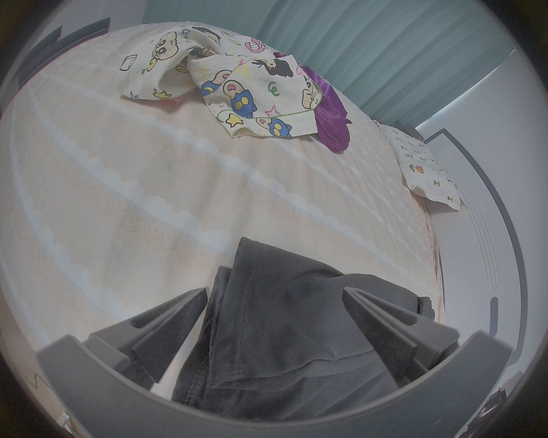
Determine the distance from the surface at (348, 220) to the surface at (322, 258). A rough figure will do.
It comes to 8 centimeters.
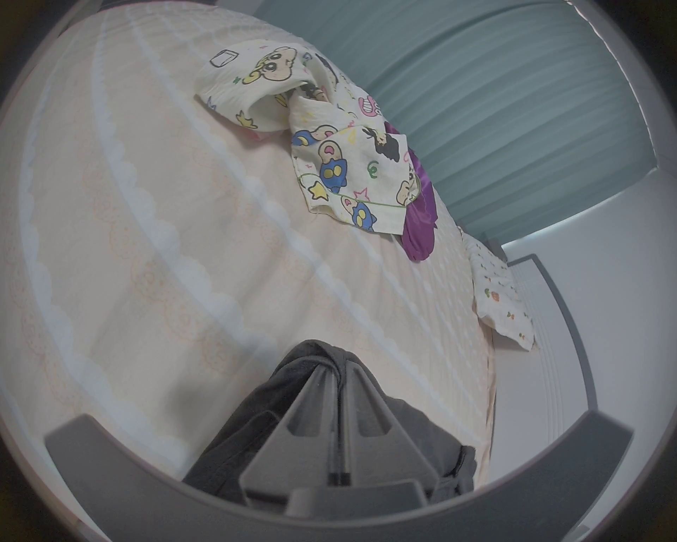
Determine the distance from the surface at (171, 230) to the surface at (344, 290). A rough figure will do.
It comes to 14 centimeters.
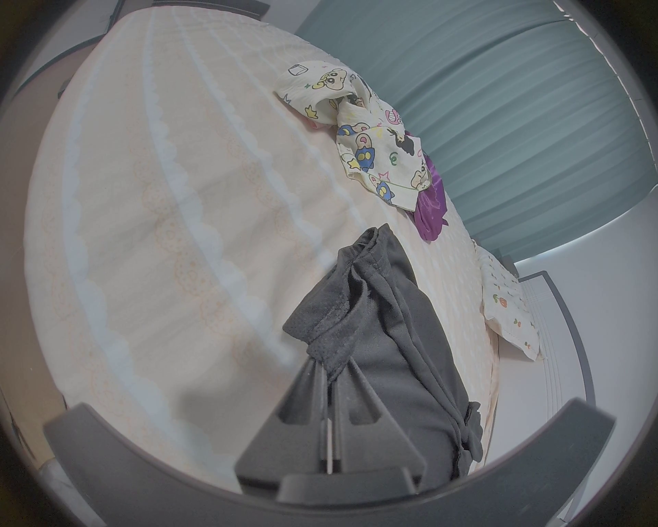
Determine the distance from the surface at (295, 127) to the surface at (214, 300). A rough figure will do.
It comes to 22 centimeters.
